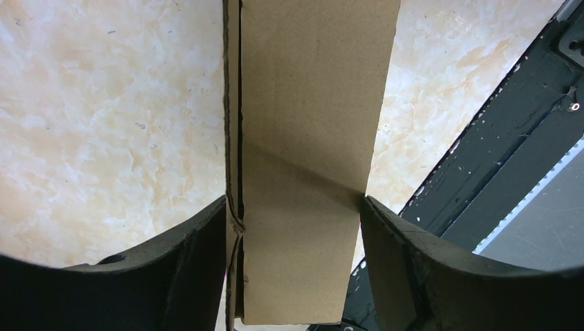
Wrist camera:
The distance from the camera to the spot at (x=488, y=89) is 30.5 cm.
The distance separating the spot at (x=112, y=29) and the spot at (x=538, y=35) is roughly 40.7 cm.
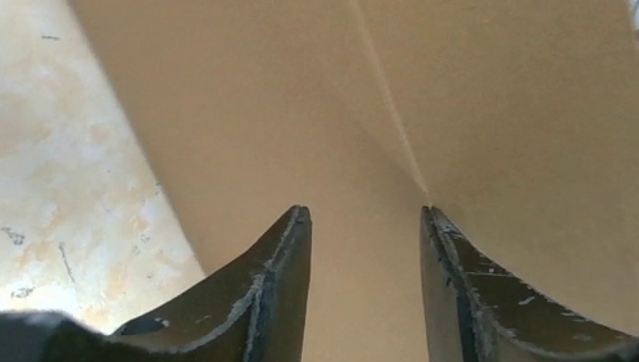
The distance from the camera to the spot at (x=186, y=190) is 26.5 cm.
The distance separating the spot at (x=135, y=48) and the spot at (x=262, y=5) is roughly 9.1 cm.
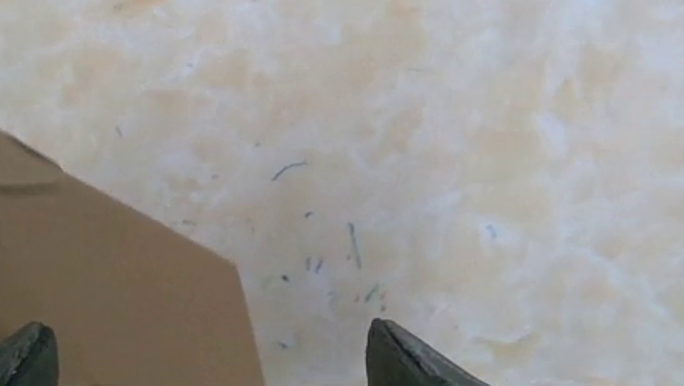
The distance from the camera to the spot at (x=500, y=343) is 34.7 cm.
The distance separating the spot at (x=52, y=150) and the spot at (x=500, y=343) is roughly 27.0 cm.
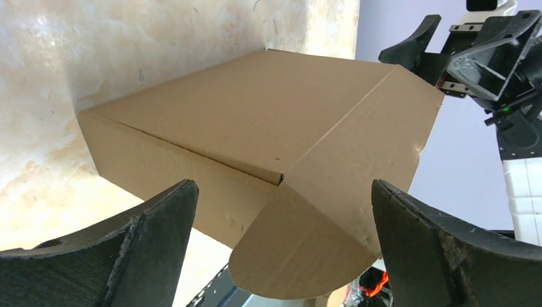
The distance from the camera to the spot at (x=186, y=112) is 22.2 cm.
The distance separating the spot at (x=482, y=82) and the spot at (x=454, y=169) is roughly 56.0 cm.
